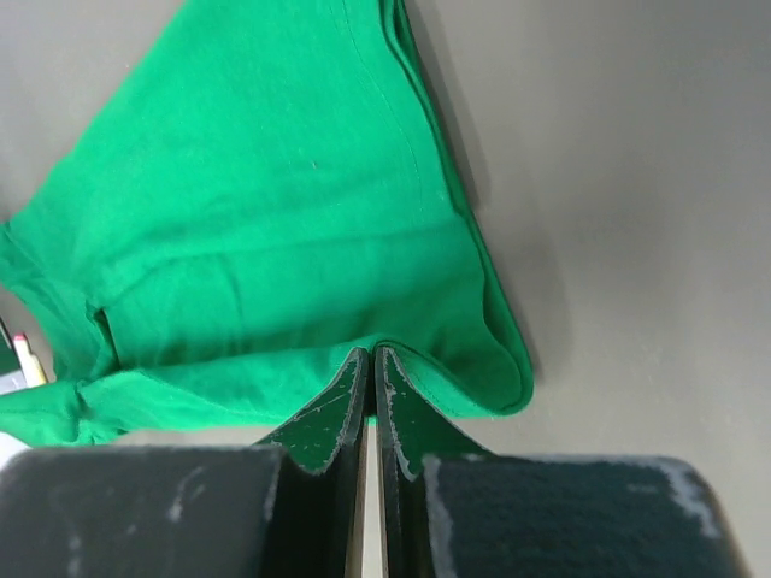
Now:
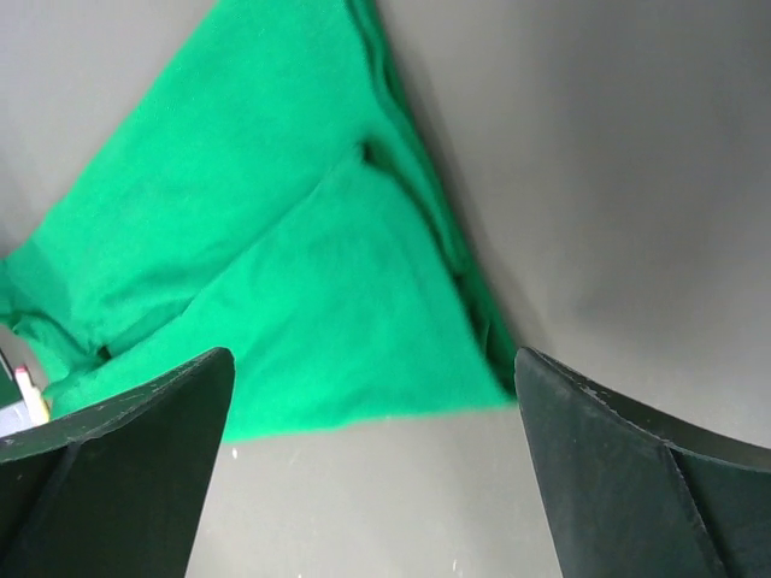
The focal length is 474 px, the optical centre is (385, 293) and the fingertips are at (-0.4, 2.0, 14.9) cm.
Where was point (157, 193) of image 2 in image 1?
[161, 146]
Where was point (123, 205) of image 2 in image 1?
[127, 160]
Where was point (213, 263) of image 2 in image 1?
[214, 217]
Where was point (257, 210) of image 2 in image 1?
[262, 161]
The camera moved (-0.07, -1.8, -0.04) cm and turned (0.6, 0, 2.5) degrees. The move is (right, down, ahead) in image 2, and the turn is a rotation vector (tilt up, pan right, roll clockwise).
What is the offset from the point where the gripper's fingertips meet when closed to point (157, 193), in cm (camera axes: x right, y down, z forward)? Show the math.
Same point in image 1: (161, 146)
Lens distortion: small
With the camera's turn undone = (161, 146) rotated by (-0.6, 0, -2.5) degrees = (156, 161)
Parallax in y = 161 - 193 = -32 px
Pixels from centre = 161 - 293 = -132 px
Depth = (focal length * move down - pixels from centre * move ahead) / parallax = (474 * (-1.8) - (-132) * (-0.04)) / (-32) = (-853.2 - 5.28) / (-32) = -858.48 / (-32) = 26.8 cm
Right of the camera = (x - centre x) * depth / focal length = (157 - 385) * 26.8 / 474 = -12.9 cm
Down from the camera = (y - centre y) * depth / focal length = (193 - 293) * 26.8 / 474 = -5.7 cm
Offset = (right, down, depth) - fingertips = (-12.9, -5.7, 26.8) - (-0.4, 2.0, 14.9) = (-12.5, -7.7, 11.9) cm
Between the fingers? no
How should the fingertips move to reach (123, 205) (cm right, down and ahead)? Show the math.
Same point in image 1: (127, 160)
Lens distortion: small
With the camera's turn undone = (127, 160) rotated by (-0.6, 0, -2.5) degrees = (122, 177)
Parallax in y = 177 - 205 = -28 px
Pixels from centre = 177 - 293 = -116 px
Depth = (focal length * move down - pixels from centre * move ahead) / parallax = (474 * (-1.8) - (-116) * (-0.04)) / (-28) = (-853.2 - 4.64) / (-28) = -857.84 / (-28) = 30.6 cm
Right of the camera ~ -17.1 cm
Down from the camera ~ -5.7 cm
Offset = (right, down, depth) - fingertips = (-17.1, -5.7, 30.6) - (-0.4, 2.0, 14.9) = (-16.7, -7.7, 15.7) cm
Between the fingers? no
